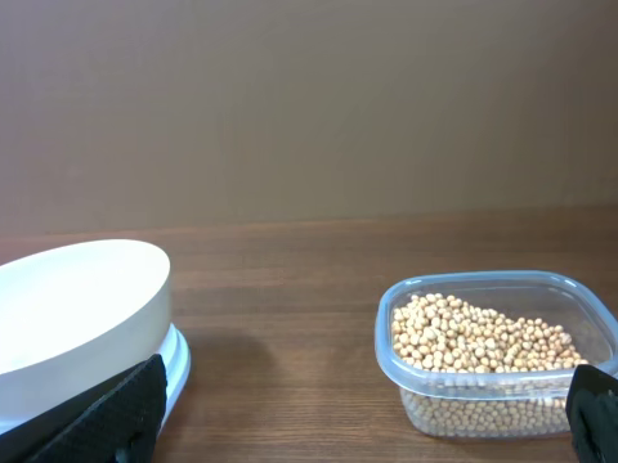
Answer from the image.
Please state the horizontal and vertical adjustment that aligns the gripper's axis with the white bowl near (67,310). left: 26.5 cm; down: 14.4 cm
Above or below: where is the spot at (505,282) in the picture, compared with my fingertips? above
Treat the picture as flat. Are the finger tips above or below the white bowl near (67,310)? below
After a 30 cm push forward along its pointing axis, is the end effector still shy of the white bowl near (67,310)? no
